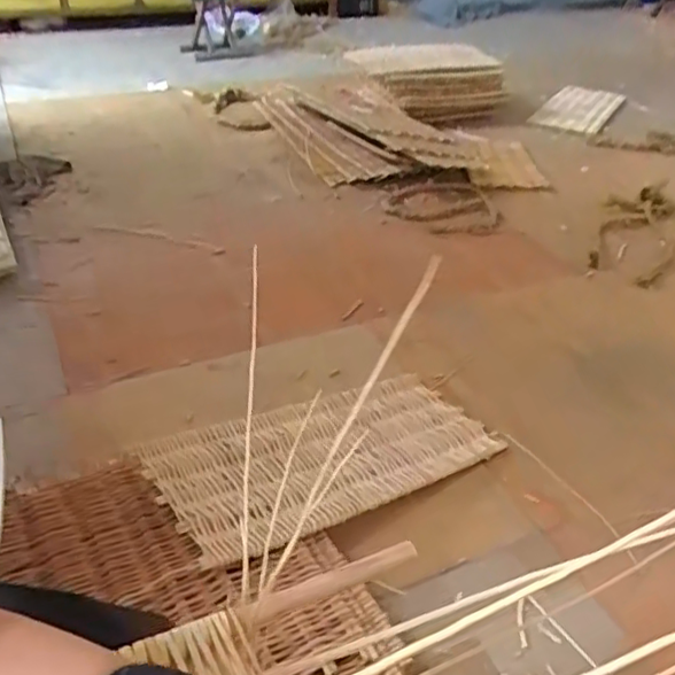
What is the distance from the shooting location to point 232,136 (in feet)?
6.47

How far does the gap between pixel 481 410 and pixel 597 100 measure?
1.61m

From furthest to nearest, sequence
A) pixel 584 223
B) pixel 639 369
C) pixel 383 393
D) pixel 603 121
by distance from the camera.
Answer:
pixel 603 121 → pixel 584 223 → pixel 639 369 → pixel 383 393

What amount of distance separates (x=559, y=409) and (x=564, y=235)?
0.59 metres

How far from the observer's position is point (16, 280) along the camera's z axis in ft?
4.49

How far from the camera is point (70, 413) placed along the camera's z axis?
3.709 ft

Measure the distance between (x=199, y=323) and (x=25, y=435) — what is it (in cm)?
44.6

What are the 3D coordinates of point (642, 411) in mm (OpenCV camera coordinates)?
(549, 133, 1237)

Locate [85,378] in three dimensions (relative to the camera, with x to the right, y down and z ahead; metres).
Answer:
(-0.459, 0.074, 1.252)

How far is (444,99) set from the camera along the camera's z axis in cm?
210.1

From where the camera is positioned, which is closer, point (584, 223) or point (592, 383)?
point (592, 383)

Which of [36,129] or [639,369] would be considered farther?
[36,129]

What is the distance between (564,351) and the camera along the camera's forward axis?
1.34 meters

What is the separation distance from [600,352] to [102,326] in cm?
99.6

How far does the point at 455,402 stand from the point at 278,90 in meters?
1.39

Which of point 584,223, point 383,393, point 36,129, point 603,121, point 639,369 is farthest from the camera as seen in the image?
point 603,121

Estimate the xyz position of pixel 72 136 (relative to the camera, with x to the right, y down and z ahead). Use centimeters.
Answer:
(-68.6, -52.2, 178.0)

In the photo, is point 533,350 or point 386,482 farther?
point 533,350

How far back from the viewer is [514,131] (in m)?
2.12

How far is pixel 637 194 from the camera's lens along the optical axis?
5.734 ft

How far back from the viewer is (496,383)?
4.065 ft

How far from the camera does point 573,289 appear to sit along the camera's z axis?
1.48 m

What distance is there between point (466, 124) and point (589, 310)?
951 mm
